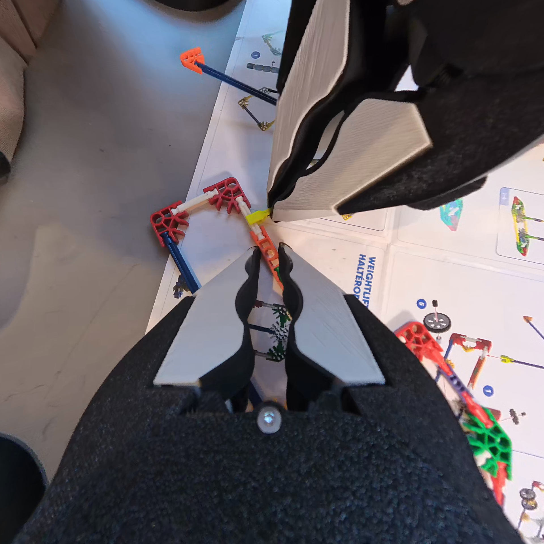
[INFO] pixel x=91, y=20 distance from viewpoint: 0.18 meters
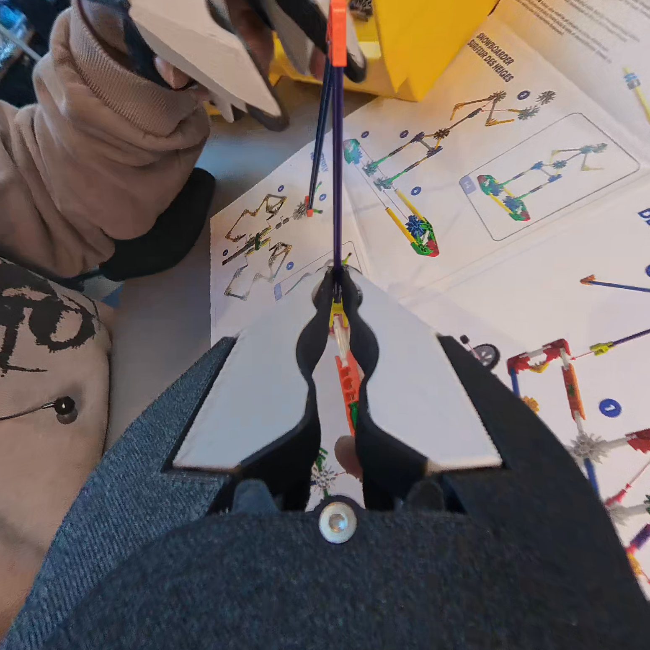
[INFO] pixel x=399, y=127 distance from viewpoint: 0.24 meters
